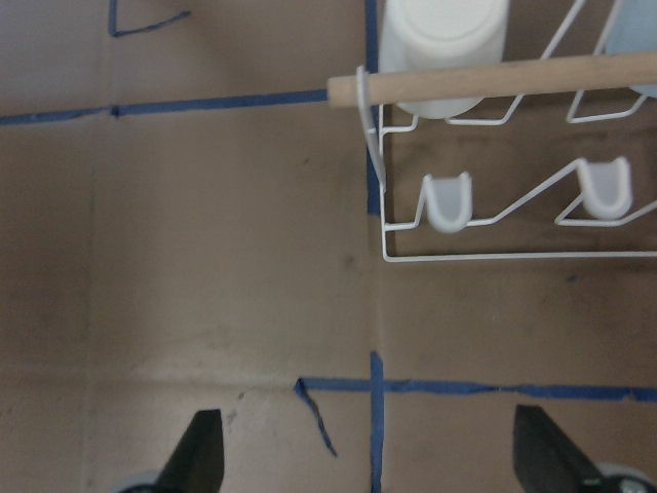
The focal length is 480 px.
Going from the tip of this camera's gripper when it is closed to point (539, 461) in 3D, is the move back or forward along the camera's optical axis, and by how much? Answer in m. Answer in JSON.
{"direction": "back", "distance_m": 0.033}

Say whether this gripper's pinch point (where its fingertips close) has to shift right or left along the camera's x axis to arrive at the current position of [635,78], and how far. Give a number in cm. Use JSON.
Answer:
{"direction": "right", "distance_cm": 11.4}

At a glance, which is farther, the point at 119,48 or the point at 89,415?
the point at 119,48

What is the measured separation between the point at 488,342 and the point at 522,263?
0.065 meters

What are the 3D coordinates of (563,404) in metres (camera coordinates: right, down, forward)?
(0.169, 0.115, 0.348)

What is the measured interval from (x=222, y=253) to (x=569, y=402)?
293 millimetres

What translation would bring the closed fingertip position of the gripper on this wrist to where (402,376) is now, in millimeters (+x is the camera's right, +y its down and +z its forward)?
(44, 43, 210)

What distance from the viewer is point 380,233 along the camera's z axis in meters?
0.383

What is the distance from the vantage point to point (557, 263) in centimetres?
35.7

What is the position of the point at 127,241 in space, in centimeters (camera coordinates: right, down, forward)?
(-17.9, -0.4, 42.2)

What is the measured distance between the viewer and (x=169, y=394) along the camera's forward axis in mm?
402

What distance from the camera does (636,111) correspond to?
0.357 m

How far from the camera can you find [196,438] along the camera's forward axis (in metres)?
0.127

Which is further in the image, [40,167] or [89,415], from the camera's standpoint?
[40,167]

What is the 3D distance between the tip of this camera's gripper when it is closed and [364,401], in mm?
223

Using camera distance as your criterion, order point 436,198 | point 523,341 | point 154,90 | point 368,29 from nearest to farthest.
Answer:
1. point 436,198
2. point 523,341
3. point 368,29
4. point 154,90

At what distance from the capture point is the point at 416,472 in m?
0.361

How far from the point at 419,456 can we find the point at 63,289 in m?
0.338

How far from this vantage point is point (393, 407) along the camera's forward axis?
369mm

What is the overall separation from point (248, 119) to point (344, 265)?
0.152m

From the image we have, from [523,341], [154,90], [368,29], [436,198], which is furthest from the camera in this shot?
[154,90]

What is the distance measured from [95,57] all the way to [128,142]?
9.3 cm

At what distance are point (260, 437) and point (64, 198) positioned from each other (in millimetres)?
277

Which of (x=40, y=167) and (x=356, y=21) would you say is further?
(x=40, y=167)

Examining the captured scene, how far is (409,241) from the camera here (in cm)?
37.8

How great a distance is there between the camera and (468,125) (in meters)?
0.378

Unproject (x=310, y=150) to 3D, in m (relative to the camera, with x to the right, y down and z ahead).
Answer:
(-0.017, -0.080, 0.400)
